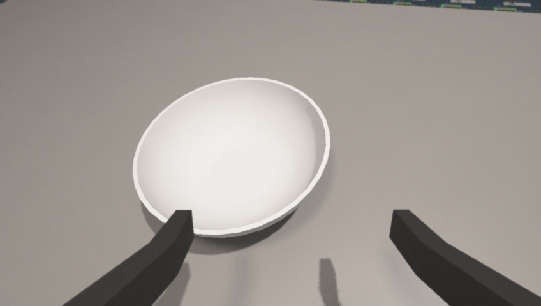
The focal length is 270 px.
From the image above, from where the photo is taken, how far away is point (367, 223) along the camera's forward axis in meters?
0.21

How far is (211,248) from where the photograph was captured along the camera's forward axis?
216 mm

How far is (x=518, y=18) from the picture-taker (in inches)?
13.89

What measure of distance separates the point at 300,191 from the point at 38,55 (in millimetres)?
502

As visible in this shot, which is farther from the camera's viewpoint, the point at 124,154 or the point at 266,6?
the point at 266,6

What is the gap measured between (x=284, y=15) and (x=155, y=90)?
0.756 ft

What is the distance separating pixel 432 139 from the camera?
254mm

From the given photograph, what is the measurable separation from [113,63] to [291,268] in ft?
1.27

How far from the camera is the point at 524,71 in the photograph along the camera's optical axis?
0.29 meters

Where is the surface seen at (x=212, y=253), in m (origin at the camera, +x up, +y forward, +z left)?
(-0.079, 0.214, 0.046)

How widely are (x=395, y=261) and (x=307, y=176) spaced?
0.09 metres

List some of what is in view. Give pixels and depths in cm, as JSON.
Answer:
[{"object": "bowl", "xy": [233, 155], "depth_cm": 26.6}]

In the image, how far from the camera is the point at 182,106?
0.839 feet

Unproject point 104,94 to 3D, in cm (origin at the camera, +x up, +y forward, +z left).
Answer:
(7.8, 36.0, 21.9)

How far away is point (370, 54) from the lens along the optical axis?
344 millimetres

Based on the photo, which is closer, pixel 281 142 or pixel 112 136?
pixel 281 142

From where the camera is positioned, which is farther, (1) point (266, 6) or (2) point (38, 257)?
(1) point (266, 6)

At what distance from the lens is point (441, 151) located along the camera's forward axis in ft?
0.80
